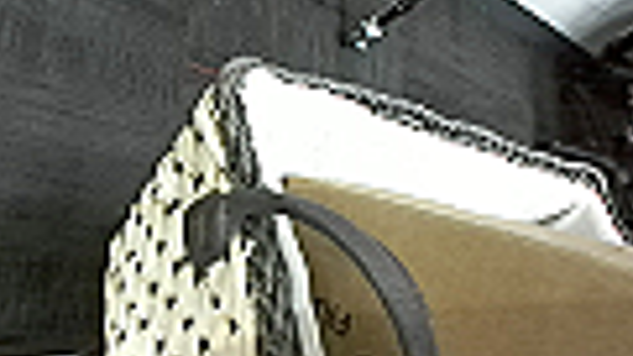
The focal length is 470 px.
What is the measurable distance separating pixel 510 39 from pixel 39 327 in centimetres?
179.5

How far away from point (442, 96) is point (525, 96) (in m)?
0.517

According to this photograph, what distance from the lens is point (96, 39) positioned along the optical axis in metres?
0.888

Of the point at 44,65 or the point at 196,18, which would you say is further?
the point at 196,18

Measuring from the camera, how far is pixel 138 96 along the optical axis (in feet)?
2.965

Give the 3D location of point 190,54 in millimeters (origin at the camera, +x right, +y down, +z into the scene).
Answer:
(-258, -252, 995)

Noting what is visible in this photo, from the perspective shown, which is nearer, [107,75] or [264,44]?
[107,75]

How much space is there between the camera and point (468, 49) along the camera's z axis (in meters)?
1.635

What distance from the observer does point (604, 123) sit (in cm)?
211.3

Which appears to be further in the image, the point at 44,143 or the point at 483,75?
the point at 483,75

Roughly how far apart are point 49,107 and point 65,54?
10.5 centimetres

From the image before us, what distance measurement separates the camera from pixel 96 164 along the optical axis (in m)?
0.824

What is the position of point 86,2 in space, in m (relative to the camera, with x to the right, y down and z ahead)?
(-0.423, -0.321, 0.897)

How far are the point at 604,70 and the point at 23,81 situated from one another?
2.194m

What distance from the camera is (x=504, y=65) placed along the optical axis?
175.7 centimetres

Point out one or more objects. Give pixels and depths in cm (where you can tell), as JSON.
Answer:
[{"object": "dark carpet floor", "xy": [28, 123], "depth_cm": 78.1}, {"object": "brown cardboard box", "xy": [551, 306]}, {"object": "cream woven basket", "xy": [175, 332]}]

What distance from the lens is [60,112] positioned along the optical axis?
0.814 m

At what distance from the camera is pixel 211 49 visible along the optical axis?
1.028 meters
